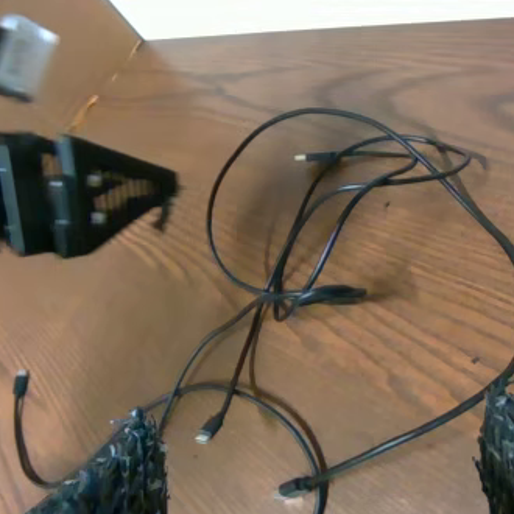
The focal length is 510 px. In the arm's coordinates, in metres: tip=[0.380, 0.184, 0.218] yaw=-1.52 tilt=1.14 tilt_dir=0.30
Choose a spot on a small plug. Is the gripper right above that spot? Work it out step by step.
Small plug: at (215, 421)
Spot straight below the gripper: below the image
Error right in the image ≈ -0.199 m
Error up in the image ≈ 0.118 m
Image right, in the arm's axes = (cos(yaw), sin(yaw)) = (cos(-1.52), sin(-1.52)) = (0.051, -0.999)
Image up, in the arm's axes = (-sin(yaw), cos(yaw)) = (0.999, 0.051)
Move = error right × image right + error up × image up = -0.199 × (0.051, -0.999) + 0.118 × (0.999, 0.051) = (0.108, 0.205) m
Target = tip + move = (0.380, 0.184) + (0.108, 0.205) = (0.488, 0.389) m
Length of the move = √(0.108² + 0.205²) = 0.232 m
Lined up (within 0.02 m)? 0.232 ≥ 0.02, so no
